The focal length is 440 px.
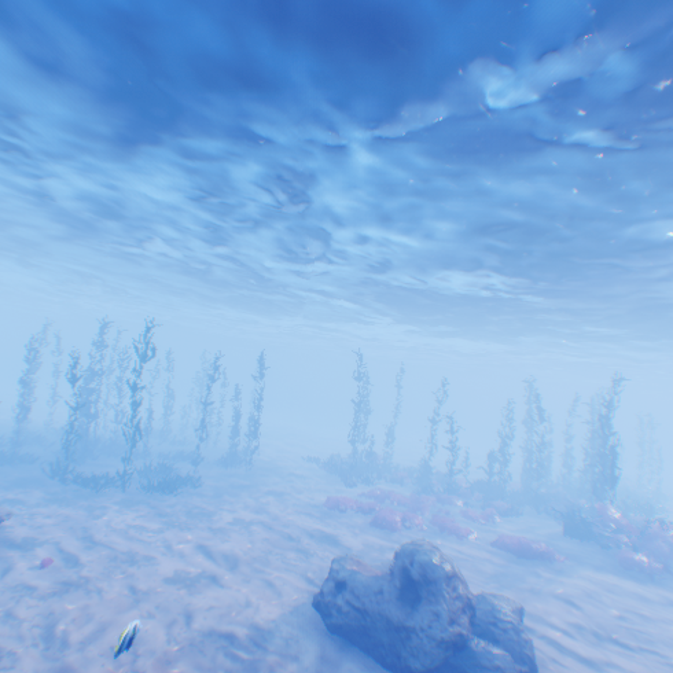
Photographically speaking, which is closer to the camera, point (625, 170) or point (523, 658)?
point (523, 658)

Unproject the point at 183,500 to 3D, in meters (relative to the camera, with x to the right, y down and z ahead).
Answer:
(-7.02, 7.49, 19.27)

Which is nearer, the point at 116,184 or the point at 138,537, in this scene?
the point at 138,537

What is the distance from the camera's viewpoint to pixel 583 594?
14.9 meters

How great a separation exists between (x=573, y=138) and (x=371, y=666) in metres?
13.2

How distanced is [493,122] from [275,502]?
1802cm

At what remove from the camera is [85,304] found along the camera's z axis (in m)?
57.0

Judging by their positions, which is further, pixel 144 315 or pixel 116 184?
pixel 144 315

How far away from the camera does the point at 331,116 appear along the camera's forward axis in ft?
37.0

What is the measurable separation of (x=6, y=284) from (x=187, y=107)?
49.3 meters

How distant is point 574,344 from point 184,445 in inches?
1420

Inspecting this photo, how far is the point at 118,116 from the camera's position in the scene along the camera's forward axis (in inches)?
478

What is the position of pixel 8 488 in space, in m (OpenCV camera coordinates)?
(-13.95, 6.45, 17.52)

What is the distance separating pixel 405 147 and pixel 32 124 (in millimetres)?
11133

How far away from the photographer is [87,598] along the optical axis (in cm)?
1031

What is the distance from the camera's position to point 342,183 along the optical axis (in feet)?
48.7

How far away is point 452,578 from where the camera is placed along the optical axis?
34.2ft

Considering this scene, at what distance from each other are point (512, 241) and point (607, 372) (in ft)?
186

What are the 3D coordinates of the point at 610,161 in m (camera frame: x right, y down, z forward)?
(7.06, -4.51, 12.14)

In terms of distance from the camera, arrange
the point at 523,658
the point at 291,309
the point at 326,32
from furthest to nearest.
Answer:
the point at 291,309, the point at 523,658, the point at 326,32

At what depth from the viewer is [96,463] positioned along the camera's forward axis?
23.8 m

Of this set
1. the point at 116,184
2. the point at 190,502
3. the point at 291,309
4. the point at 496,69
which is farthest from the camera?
the point at 291,309

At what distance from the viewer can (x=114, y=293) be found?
44.4 meters
